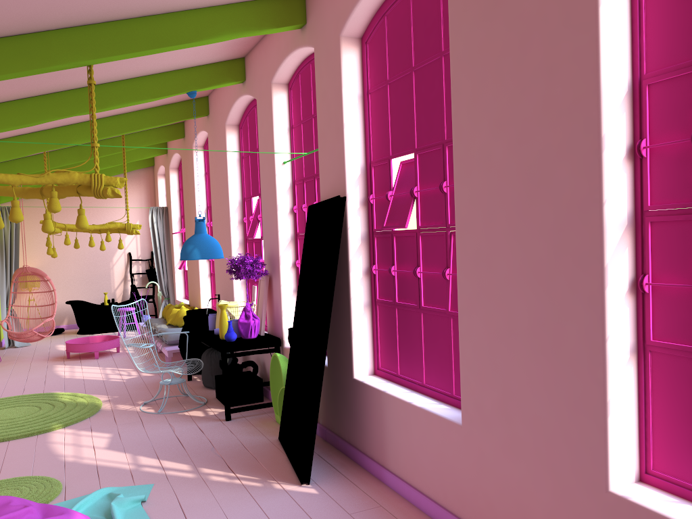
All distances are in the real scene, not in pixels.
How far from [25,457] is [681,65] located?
5.84 metres

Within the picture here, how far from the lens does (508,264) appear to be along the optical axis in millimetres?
3178

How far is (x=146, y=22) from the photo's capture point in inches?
193

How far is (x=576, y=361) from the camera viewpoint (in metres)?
2.79

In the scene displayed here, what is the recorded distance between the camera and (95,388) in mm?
8056

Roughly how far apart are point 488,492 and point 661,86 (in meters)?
2.31

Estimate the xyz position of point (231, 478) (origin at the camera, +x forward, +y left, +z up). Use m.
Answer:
(4.77, 0.91, -1.69)

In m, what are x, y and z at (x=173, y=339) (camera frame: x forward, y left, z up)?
(9.33, 2.69, -1.14)

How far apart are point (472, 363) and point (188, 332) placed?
4.81 m

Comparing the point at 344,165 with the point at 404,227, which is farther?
the point at 344,165

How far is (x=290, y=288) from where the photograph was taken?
6.63 metres

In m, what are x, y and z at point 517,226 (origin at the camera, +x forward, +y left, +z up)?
(3.10, -0.89, 0.21)

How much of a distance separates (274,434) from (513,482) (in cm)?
306

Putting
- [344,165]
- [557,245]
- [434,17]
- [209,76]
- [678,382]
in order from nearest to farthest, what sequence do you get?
[678,382]
[557,245]
[434,17]
[344,165]
[209,76]

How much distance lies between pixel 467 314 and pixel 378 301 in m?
1.51

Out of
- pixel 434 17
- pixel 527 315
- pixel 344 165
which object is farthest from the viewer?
pixel 344 165

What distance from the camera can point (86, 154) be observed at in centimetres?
1028

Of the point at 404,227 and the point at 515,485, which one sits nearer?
the point at 515,485

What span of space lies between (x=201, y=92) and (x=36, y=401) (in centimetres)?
470

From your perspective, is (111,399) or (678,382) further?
(111,399)

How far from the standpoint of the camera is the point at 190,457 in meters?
5.28

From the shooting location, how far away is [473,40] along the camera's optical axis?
3337mm

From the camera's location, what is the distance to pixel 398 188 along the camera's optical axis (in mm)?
4623
